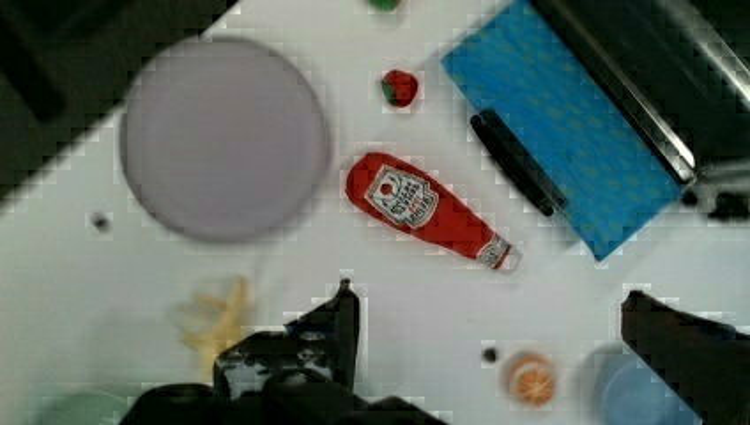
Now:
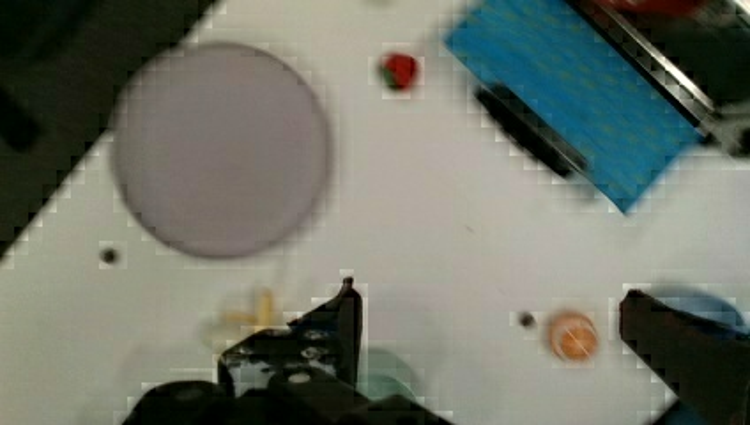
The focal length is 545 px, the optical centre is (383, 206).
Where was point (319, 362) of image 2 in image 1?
on the gripper
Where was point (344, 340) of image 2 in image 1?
on the gripper
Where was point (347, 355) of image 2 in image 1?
on the gripper
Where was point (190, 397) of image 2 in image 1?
on the gripper
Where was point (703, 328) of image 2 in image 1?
on the gripper
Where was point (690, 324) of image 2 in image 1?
on the gripper
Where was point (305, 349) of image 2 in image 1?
on the gripper
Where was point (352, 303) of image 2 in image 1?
on the gripper
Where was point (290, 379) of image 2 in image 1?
on the gripper
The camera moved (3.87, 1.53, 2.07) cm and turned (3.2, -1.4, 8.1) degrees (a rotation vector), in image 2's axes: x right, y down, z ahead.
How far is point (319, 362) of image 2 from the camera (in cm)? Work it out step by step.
In image 1: it moves with the camera, so can't triangulate
Depth ~ 11.0 cm
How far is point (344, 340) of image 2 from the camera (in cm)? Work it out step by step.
In image 1: it moves with the camera, so can't triangulate
Depth ~ 12.2 cm
